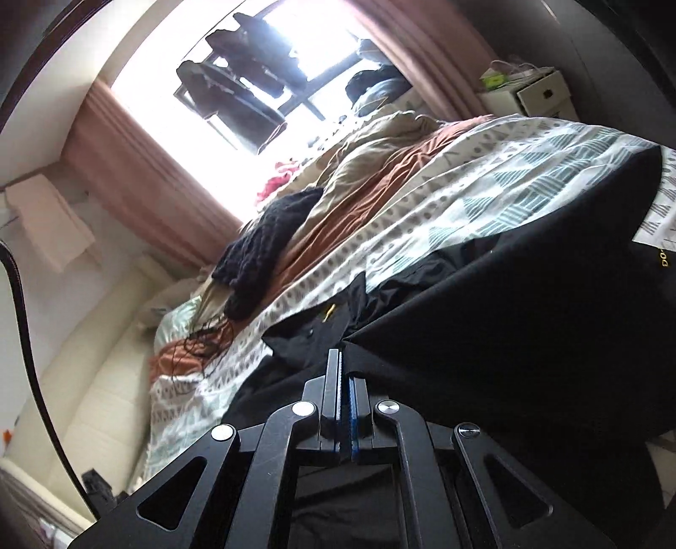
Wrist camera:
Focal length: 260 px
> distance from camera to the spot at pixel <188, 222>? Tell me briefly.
Depth: 1395 mm.
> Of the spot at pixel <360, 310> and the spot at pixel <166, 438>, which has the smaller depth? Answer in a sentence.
I'd say the spot at pixel <360, 310>.
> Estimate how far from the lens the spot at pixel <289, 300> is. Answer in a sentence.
Its depth is about 644 mm.
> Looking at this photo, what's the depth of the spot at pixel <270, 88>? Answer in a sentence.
I'd say 1326 mm.
